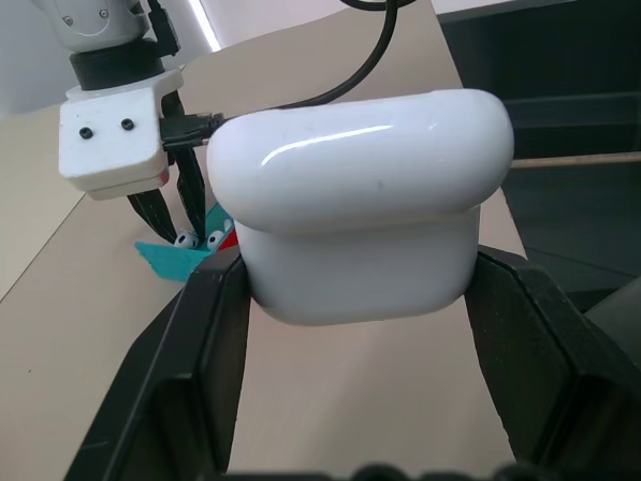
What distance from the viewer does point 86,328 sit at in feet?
0.913

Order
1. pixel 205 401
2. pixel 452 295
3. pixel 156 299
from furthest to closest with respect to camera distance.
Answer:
pixel 156 299
pixel 452 295
pixel 205 401

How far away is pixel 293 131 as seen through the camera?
70mm

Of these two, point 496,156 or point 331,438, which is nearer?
point 496,156

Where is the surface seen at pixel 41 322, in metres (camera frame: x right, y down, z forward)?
(-0.201, 0.059, 0.300)

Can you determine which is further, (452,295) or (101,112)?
(101,112)

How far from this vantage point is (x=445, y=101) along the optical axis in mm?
71

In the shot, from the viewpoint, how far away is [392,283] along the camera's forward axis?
8.7 centimetres

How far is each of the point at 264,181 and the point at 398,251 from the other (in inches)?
1.22

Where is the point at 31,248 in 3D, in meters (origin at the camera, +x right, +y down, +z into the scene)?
(-0.267, 0.007, 0.385)

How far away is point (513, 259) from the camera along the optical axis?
8.4cm

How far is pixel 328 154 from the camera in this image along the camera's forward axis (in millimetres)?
68

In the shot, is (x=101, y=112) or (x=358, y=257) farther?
(x=101, y=112)

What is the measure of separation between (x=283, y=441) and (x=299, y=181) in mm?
149

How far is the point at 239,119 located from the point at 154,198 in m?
0.206

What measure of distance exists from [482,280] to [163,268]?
0.769ft

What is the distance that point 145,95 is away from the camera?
20.6cm

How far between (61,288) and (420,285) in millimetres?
324

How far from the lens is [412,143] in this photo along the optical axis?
0.067m

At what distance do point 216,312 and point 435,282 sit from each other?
44 mm

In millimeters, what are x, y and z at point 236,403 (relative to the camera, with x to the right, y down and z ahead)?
(-15, 30, 77)

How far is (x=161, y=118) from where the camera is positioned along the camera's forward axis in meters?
0.206

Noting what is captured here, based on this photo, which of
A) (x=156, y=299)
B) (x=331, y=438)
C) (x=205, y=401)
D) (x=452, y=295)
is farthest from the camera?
(x=156, y=299)
